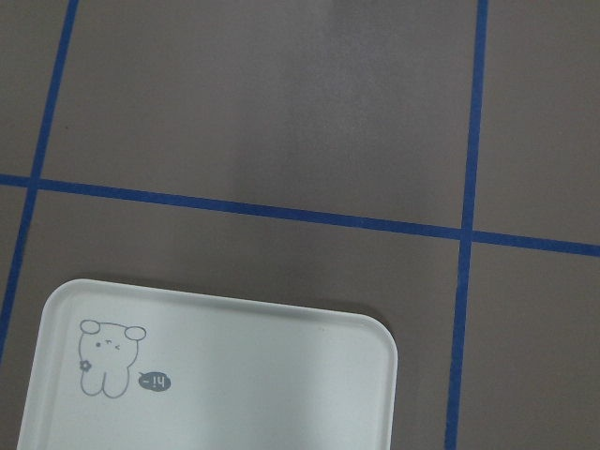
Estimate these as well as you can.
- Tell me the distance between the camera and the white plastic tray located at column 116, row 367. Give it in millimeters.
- 380 mm
